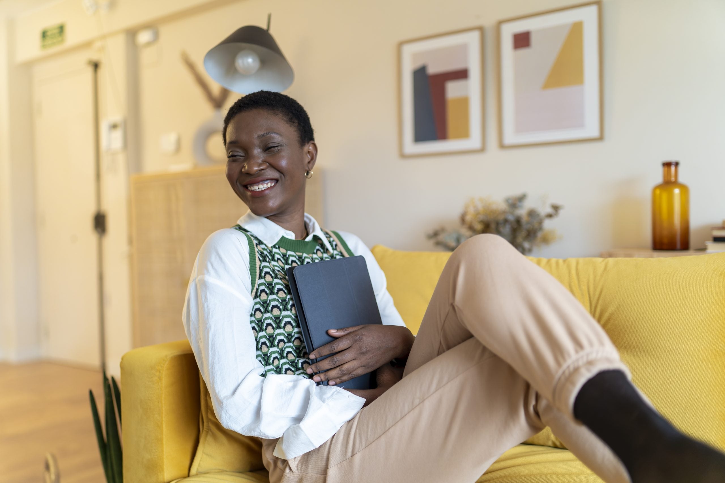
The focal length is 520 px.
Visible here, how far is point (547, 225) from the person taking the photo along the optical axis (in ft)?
7.37

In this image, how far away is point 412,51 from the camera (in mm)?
2531

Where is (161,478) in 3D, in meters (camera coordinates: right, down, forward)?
(-0.46, 0.54, 1.19)

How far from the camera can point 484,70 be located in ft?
7.77

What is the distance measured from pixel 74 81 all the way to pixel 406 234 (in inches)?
115

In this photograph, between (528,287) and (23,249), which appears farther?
(23,249)

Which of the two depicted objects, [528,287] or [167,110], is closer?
[528,287]

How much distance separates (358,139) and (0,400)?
2546mm

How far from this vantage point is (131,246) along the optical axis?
11.9 feet

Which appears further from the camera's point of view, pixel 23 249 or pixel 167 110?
pixel 23 249

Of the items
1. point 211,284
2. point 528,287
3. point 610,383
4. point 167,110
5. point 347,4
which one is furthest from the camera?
point 167,110

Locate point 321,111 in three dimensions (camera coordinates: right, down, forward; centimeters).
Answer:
(-22, -70, 284)

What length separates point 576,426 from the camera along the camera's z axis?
839 millimetres

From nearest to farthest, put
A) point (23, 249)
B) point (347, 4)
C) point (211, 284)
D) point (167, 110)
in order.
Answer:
1. point (211, 284)
2. point (347, 4)
3. point (167, 110)
4. point (23, 249)

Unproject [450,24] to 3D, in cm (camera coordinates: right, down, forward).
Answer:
(41, -101, 245)

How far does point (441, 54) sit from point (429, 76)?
11cm

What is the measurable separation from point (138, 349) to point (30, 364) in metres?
3.44

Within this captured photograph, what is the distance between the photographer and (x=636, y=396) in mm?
681

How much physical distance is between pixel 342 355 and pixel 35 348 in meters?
4.07

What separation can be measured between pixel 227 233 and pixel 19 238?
3.82 metres

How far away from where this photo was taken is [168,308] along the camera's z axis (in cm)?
302

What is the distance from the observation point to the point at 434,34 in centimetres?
249

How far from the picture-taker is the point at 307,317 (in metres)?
1.15
